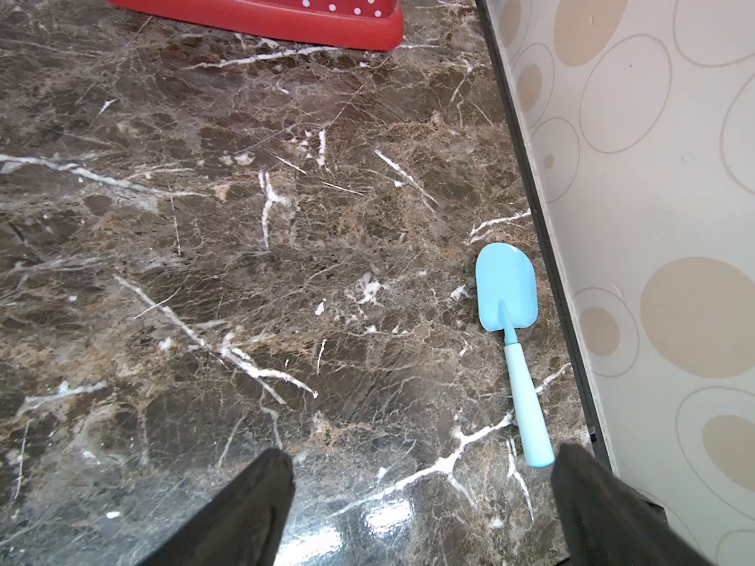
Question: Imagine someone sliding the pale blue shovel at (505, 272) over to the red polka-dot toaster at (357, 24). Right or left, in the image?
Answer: left

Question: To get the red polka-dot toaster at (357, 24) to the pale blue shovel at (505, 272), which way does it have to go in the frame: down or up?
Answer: down

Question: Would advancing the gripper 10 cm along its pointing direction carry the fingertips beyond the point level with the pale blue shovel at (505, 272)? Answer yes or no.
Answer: no

